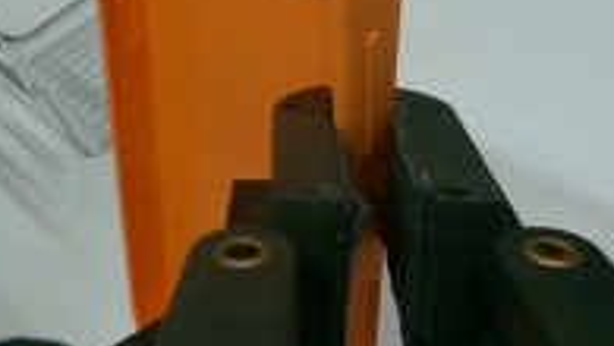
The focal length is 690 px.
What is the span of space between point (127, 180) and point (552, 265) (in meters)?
0.107

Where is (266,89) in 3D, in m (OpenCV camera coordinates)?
(-0.006, -0.013, 0.106)

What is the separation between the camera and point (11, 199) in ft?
1.005

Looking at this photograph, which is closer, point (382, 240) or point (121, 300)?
point (382, 240)

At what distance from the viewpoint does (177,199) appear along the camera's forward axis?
15.8 cm

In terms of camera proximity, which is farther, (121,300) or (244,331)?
(121,300)

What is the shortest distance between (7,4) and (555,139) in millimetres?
270

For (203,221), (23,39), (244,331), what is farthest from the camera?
(23,39)

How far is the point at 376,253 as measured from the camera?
0.097 metres

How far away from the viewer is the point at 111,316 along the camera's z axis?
0.853 ft

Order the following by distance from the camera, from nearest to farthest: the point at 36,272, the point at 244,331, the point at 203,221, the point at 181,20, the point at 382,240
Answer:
the point at 244,331
the point at 382,240
the point at 181,20
the point at 203,221
the point at 36,272

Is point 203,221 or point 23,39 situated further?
point 23,39

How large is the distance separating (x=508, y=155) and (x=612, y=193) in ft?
0.131

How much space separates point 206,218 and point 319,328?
79mm

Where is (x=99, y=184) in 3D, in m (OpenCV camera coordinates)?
(-0.091, 0.004, 0.302)

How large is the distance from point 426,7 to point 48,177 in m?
0.197

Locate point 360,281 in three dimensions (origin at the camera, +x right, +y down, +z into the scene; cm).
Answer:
(0.7, 1.5, 9.6)

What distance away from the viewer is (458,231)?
0.074m

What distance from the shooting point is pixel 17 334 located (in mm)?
262

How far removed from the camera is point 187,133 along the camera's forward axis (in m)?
0.140

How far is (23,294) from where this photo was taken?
0.273m

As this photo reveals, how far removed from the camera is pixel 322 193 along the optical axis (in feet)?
0.233
